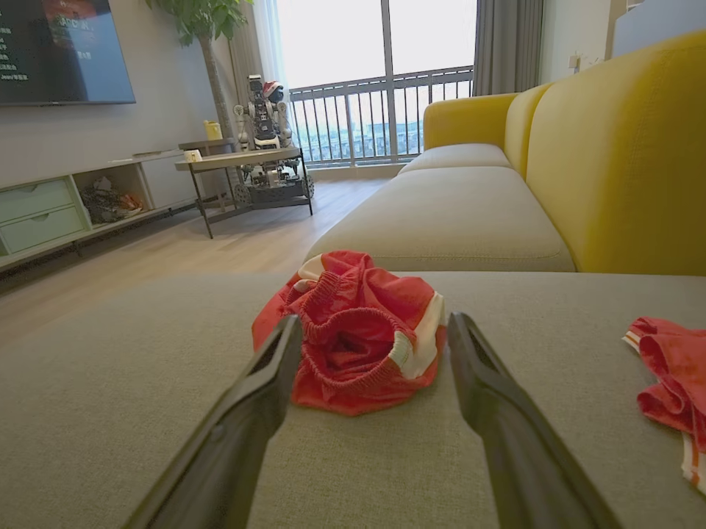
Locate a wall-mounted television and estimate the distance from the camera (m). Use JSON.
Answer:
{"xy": [15, 47], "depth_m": 2.088}

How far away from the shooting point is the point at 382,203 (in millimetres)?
1103

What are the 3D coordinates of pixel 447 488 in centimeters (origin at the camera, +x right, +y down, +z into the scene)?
(5.9, 14.0, 21.3)

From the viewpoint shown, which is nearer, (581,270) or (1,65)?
(581,270)

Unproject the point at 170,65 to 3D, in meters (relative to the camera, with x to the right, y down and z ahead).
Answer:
(-1.546, -1.689, 3.242)

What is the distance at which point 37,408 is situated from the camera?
341 mm

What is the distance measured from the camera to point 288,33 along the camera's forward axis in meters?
4.08

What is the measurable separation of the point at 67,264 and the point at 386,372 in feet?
8.64

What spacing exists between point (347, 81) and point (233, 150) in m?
1.55

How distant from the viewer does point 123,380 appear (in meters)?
0.36

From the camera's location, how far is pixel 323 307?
0.965ft

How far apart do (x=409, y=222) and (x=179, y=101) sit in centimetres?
323.6

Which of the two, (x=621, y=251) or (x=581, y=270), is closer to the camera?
(x=621, y=251)

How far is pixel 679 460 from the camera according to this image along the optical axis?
203 mm

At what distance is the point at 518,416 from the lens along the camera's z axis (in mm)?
69

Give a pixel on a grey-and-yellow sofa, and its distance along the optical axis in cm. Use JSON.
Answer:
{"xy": [671, 146], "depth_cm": 50.6}

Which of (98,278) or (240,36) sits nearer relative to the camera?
(98,278)

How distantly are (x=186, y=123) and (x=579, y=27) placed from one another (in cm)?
306.1

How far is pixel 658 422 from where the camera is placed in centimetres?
22.8
